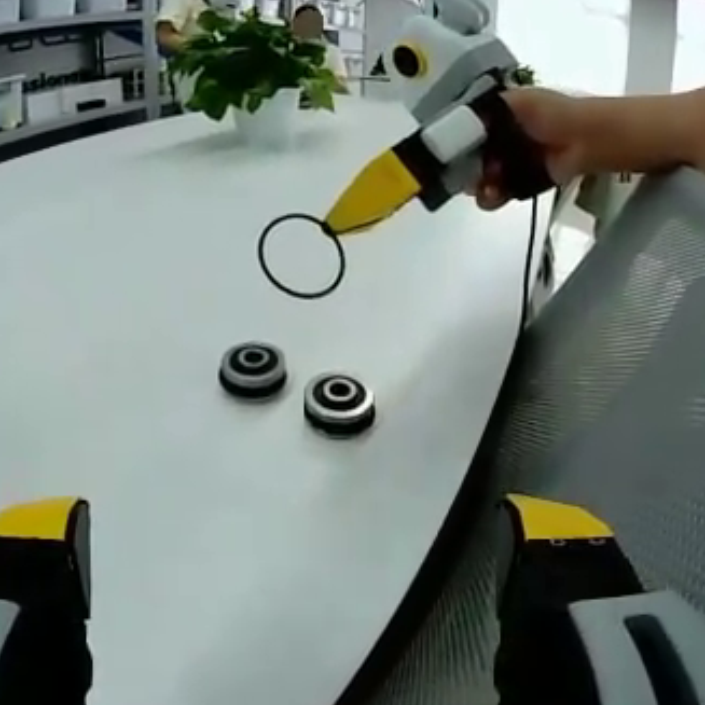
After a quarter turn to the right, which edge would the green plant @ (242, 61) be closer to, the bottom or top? Top
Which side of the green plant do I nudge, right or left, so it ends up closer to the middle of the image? Left
